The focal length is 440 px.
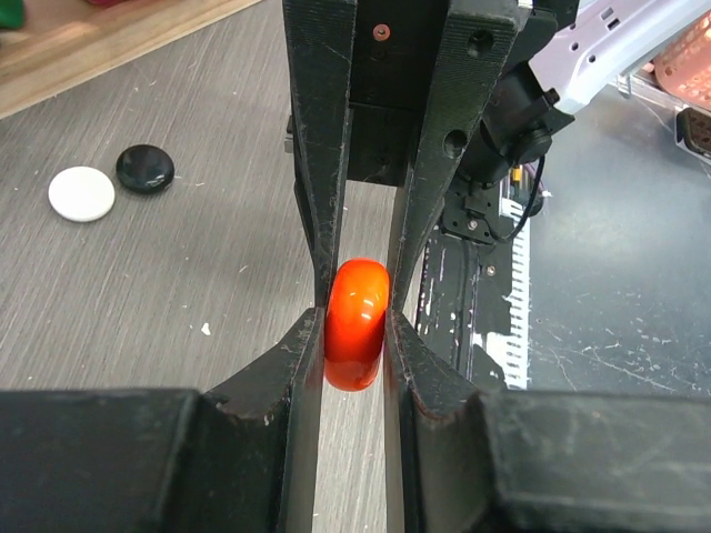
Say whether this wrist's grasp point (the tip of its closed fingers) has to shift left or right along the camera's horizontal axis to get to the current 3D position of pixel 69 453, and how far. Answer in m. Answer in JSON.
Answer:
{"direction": "left", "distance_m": 0.019}

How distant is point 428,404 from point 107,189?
15.48 inches

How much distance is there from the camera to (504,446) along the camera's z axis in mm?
36

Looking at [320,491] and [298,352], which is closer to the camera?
[298,352]

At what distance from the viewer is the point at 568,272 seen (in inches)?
20.36

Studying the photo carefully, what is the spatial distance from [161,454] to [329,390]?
370mm

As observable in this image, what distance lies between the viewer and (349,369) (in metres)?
0.143

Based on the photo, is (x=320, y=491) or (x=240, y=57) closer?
(x=320, y=491)

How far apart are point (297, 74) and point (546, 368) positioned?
0.427 m

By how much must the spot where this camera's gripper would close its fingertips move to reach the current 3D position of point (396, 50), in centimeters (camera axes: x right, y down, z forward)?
(1.6, -9.2, 0.0)

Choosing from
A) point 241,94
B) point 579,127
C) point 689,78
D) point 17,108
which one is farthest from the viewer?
point 689,78

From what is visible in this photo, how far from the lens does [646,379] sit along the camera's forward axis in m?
0.497

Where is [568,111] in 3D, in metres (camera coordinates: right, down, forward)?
(0.189, -0.140, 0.385)

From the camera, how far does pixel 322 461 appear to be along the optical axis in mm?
367

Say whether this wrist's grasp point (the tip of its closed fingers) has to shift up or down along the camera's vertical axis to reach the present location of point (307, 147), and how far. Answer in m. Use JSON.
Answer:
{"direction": "up", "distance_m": 0.059}

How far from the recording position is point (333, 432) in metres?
0.378

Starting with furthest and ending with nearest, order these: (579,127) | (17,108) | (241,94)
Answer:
(579,127)
(241,94)
(17,108)

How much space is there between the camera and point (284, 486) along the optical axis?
66 millimetres

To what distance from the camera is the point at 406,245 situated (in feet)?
0.540

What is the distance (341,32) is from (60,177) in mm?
339

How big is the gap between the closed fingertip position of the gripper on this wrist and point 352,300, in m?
0.011

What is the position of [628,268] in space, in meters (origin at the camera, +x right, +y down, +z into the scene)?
(0.347, 0.000, 0.550)

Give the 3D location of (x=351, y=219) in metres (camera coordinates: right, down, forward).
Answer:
(-0.004, -0.051, 0.457)

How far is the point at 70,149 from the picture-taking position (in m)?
0.394

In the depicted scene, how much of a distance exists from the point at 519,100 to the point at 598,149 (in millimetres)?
295

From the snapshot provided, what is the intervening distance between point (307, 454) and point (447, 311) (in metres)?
0.369

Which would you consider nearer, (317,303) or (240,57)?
(317,303)
